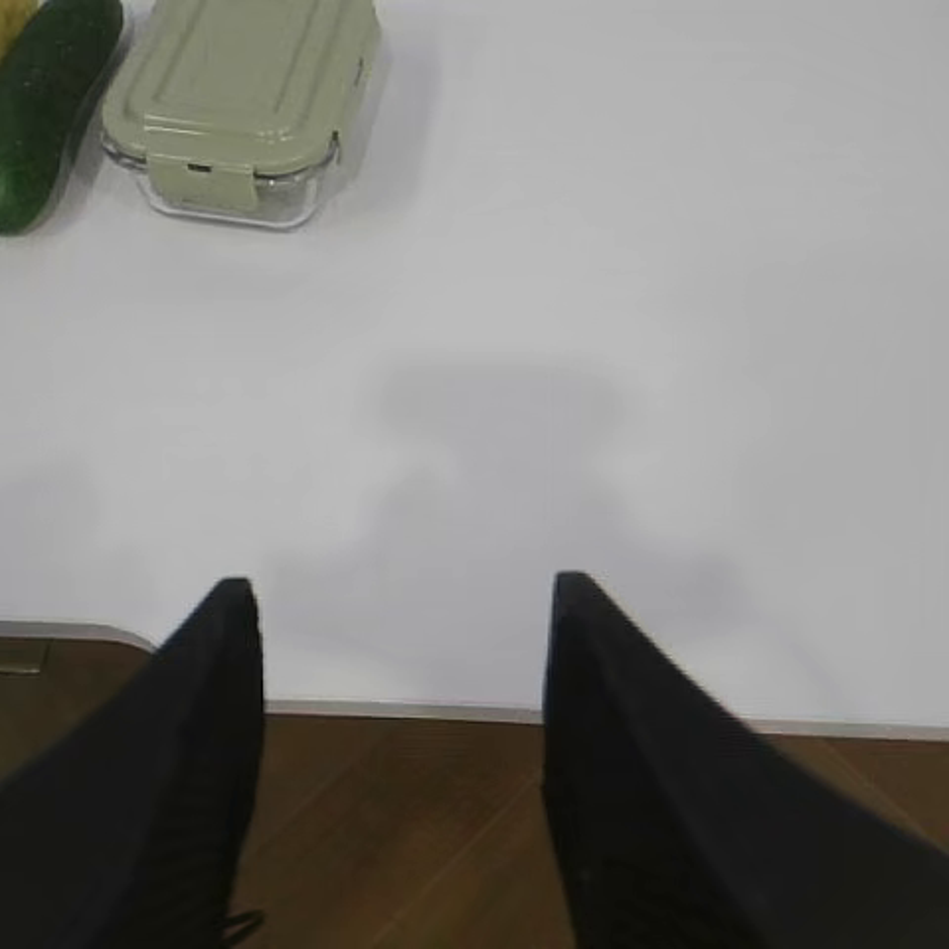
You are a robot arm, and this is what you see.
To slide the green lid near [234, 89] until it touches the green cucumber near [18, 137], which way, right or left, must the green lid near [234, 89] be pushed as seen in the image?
left
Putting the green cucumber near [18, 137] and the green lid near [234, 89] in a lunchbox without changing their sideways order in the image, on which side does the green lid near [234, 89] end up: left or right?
right
